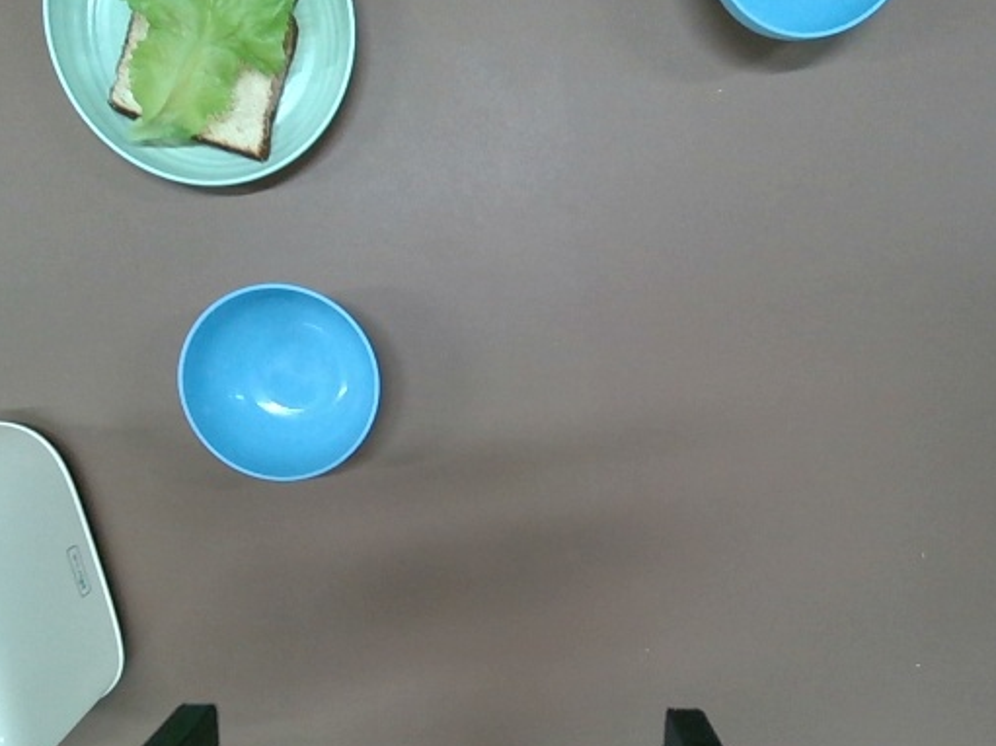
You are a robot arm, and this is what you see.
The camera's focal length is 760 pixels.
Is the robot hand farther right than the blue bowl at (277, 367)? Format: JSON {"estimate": true}
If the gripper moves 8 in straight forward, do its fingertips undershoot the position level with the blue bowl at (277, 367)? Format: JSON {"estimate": true}
